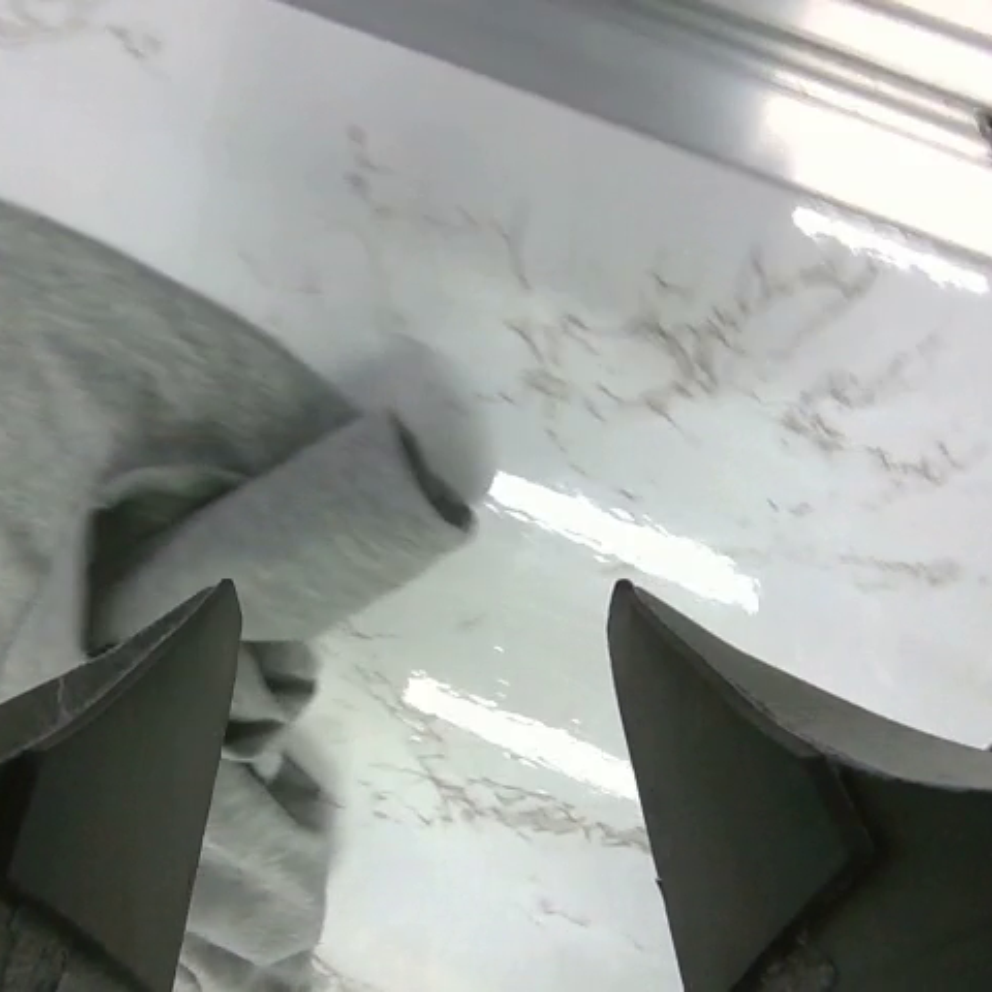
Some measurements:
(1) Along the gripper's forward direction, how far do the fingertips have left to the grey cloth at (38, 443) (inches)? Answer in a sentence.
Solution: Moving straight along its axis, the tool tip reaches the level of the grey cloth at (38, 443) after 3.5 inches.
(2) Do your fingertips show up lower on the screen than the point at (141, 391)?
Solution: Yes.
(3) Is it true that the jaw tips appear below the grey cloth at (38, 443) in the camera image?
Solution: Yes.
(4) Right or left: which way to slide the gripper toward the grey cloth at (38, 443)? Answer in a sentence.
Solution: Measured against the claw, the grey cloth at (38, 443) lies left.
